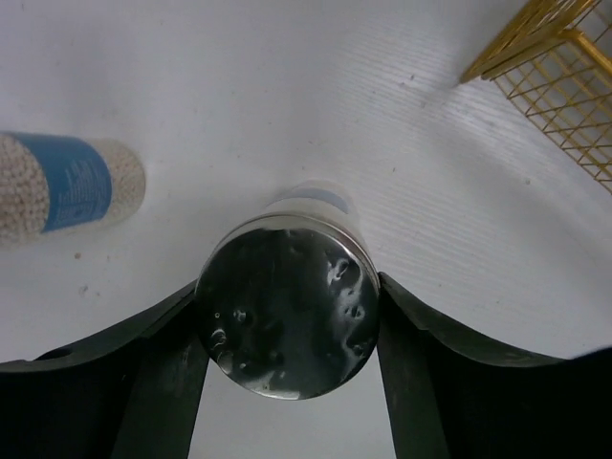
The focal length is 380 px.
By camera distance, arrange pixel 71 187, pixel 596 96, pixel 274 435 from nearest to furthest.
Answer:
pixel 71 187, pixel 596 96, pixel 274 435

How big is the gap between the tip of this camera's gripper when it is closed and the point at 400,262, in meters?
0.133

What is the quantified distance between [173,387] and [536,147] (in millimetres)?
249

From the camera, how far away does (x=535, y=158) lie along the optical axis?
0.790 feet

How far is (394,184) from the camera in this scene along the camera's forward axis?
252 mm

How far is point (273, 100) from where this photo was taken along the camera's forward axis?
0.247 m

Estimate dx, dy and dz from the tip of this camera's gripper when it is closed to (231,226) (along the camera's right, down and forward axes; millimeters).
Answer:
(-49, -24, 119)

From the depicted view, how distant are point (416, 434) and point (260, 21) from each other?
0.242m

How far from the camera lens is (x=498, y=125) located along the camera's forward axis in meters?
0.239

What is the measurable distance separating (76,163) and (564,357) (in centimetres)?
33.9

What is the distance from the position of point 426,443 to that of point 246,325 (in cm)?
5.7

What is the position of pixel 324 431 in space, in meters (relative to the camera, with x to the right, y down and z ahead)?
(0.013, 0.157, 0.295)

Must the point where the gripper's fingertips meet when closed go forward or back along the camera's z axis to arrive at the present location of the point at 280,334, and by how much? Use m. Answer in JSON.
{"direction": "back", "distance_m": 0.038}

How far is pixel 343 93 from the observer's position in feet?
0.796

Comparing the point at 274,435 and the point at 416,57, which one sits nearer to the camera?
the point at 416,57

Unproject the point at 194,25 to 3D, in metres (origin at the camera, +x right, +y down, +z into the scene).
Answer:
(-0.073, -0.133, 0.241)

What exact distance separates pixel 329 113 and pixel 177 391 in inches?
7.70

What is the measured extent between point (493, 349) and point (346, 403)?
24.0 cm

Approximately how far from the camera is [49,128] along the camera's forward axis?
0.866ft

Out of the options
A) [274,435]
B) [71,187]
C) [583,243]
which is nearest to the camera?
[71,187]

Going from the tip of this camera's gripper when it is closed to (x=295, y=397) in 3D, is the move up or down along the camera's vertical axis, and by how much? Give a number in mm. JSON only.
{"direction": "down", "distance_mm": 32}

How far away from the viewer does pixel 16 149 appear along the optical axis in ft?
0.565

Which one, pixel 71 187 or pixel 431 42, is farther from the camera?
pixel 431 42

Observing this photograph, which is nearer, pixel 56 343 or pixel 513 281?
pixel 513 281

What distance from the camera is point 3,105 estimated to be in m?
0.263

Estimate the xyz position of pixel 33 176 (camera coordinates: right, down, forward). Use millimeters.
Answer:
(-127, -26, 174)

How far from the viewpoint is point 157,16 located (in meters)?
0.242
